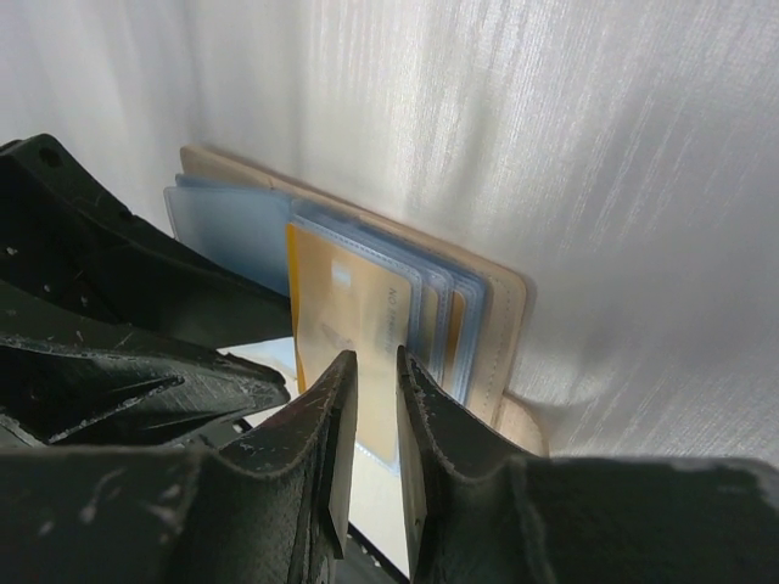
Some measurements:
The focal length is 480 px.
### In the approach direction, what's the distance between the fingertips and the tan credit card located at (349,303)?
21 millimetres

